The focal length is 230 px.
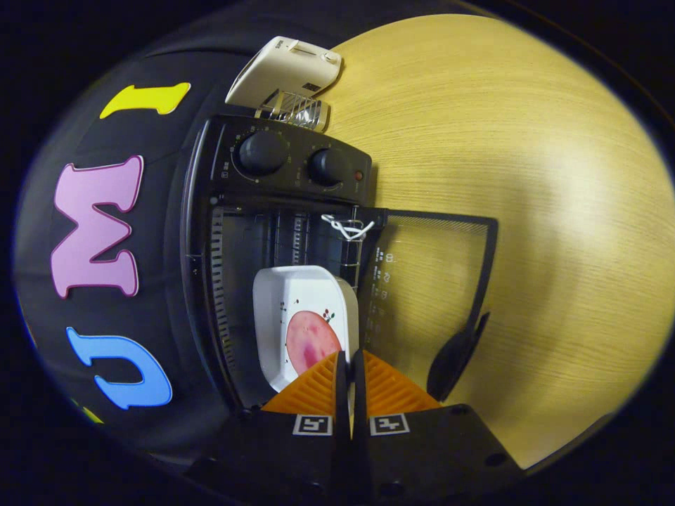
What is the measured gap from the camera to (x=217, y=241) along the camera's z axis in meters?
0.149

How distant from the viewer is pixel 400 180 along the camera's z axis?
8.83 inches

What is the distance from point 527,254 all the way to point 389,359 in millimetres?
199

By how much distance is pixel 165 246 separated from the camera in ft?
1.372

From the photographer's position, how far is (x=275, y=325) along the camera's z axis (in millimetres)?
243

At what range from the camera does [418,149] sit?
206 mm

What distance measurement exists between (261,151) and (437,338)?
0.785 ft

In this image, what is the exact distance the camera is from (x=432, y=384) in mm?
193

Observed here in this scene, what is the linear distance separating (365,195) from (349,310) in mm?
138

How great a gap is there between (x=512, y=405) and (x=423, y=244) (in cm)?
22.0

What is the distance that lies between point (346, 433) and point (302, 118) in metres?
0.417

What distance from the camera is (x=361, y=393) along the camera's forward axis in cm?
8.9

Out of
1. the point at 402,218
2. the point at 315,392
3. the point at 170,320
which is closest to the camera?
the point at 315,392

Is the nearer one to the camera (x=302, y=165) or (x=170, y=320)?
(x=302, y=165)

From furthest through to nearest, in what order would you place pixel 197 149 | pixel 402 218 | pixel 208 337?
pixel 402 218 > pixel 208 337 > pixel 197 149

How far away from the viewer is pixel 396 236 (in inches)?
9.09

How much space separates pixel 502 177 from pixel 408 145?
108 mm

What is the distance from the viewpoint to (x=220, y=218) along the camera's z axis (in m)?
0.145

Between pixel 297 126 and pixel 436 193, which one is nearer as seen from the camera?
pixel 297 126

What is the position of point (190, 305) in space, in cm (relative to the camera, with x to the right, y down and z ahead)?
(-11.1, 4.3, 14.3)

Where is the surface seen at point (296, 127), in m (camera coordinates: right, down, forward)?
(-0.036, -0.118, 0.161)

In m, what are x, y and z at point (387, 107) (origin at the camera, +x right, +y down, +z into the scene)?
(0.058, -0.210, 0.227)

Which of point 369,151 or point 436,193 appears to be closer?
point 436,193
